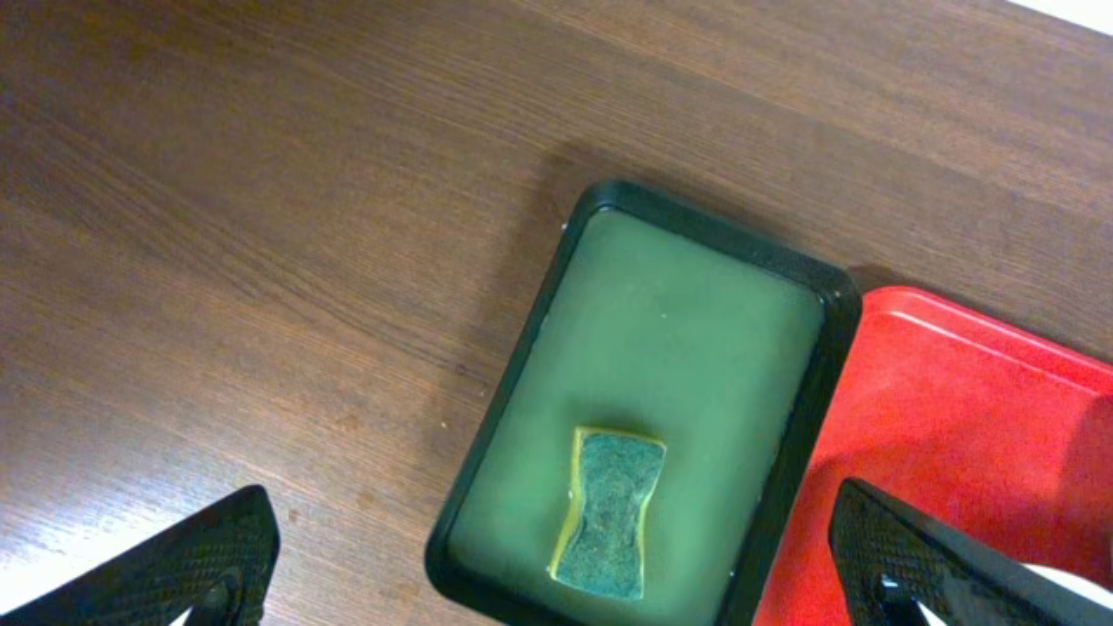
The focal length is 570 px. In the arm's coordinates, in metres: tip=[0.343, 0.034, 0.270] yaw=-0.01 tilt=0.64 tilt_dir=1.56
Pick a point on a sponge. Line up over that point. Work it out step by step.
Sponge: pixel (597, 566)
Going straight down, the gripper lands at: (554, 445)
Error right in the image ≈ 0.026 m
Error up in the image ≈ -0.068 m
Image right, in the arm's axes = (cos(yaw), sin(yaw)) = (cos(-0.01), sin(-0.01)) = (1.000, -0.010)
Image up, in the arm's axes = (-sin(yaw), cos(yaw)) = (0.010, 1.000)
Move = error right × image right + error up × image up = 0.026 × (1.000, -0.010) + (-0.068) × (0.010, 1.000) = (0.025, -0.068) m
Goal = tip + move = (0.343, 0.034) + (0.025, -0.068) = (0.368, -0.034) m
Length of the move = √(0.025² + (-0.068)²) = 0.072 m
Lined up before the move (within 0.02 m)? 0.072 ≥ 0.02, so no
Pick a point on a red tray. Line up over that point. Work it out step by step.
Red tray: pixel (967, 423)
Going straight down, the gripper lands at: (554, 445)
Error right in the image ≈ 0.275 m
Error up in the image ≈ 0.015 m
Image right, in the arm's axes = (cos(yaw), sin(yaw)) = (cos(-0.01), sin(-0.01)) = (1.000, -0.010)
Image up, in the arm's axes = (-sin(yaw), cos(yaw)) = (0.010, 1.000)
Move = error right × image right + error up × image up = 0.275 × (1.000, -0.010) + 0.015 × (0.010, 1.000) = (0.275, 0.012) m
Goal = tip + move = (0.343, 0.034) + (0.275, 0.012) = (0.618, 0.046) m
Length of the move = √(0.275² + 0.012²) = 0.275 m
Lined up before the move (within 0.02 m)? 0.275 ≥ 0.02, so no
